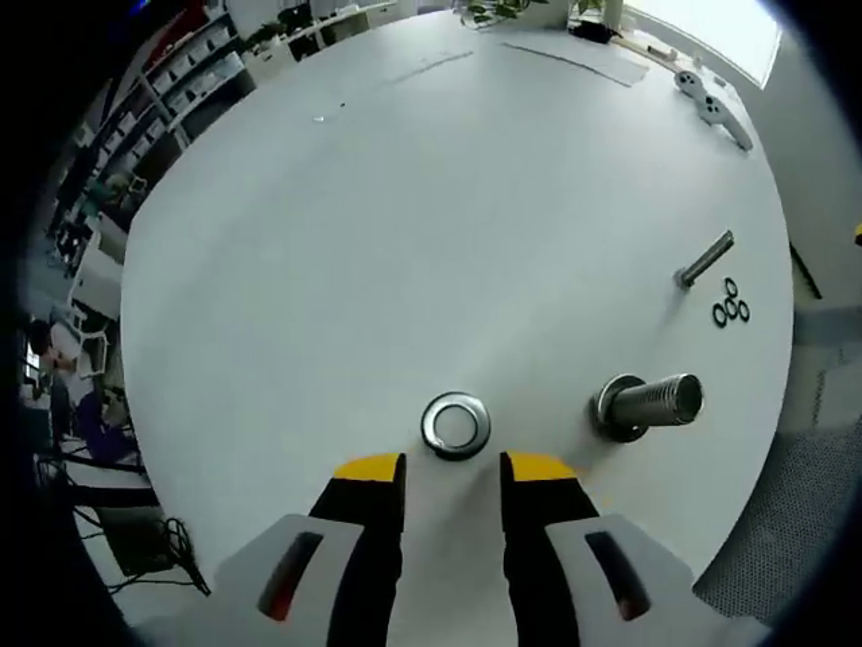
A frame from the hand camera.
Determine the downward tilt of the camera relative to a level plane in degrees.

69

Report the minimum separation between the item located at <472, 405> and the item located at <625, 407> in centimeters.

5.3

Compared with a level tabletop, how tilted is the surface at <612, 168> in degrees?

0

